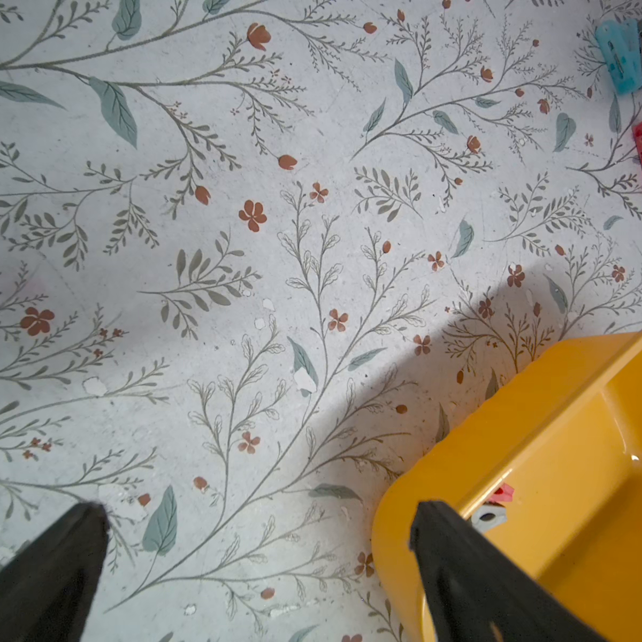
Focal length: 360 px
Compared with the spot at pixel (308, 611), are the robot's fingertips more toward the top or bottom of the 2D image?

Top.

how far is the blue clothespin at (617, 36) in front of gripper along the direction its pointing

Around 31.0 centimetres.

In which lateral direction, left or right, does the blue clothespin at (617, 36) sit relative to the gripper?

Right.

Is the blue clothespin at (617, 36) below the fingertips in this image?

No.

